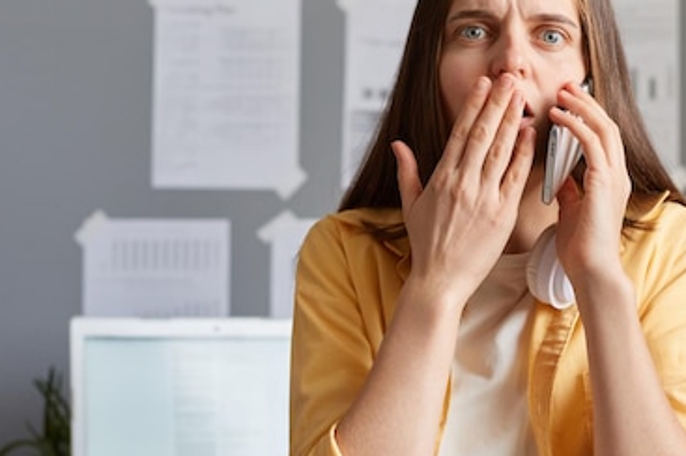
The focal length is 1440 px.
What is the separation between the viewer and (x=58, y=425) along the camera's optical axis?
2.10 m

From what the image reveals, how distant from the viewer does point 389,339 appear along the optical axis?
104cm

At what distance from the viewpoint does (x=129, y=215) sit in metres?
2.18

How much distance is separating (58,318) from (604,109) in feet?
4.02

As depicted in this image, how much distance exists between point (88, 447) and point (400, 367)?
0.99m

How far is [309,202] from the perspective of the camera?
2.18m

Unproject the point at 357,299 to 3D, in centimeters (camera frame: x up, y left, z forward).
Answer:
(-6, -1, 115)

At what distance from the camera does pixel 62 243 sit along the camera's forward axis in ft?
7.19

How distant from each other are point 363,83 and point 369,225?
102 centimetres

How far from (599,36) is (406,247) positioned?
0.23 m

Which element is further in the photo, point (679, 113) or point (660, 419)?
point (679, 113)

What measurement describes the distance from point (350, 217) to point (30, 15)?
46.3 inches

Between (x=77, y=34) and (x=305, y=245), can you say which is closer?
(x=305, y=245)

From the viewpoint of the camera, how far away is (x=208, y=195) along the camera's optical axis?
2.18 metres

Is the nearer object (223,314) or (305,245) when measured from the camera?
(305,245)

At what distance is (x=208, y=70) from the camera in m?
2.19

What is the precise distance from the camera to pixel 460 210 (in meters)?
1.06

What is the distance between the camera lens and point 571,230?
1.07 metres

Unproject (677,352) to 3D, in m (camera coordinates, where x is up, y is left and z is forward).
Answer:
(-0.09, -0.25, 1.08)

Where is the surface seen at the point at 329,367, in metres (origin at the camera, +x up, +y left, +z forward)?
(-0.11, 0.01, 1.10)

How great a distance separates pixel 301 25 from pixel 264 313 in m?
0.44
